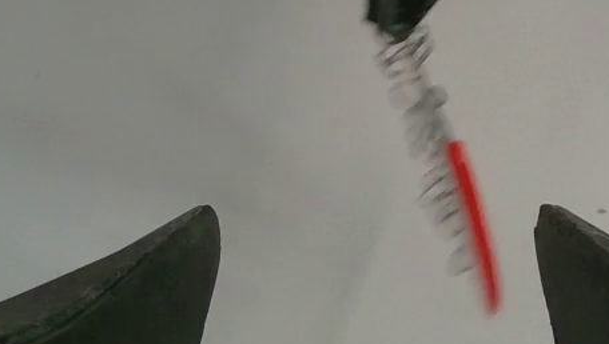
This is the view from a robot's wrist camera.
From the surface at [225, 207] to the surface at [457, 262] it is 19 cm.
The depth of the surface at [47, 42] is 56 cm.
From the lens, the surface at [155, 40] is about 53 cm away.
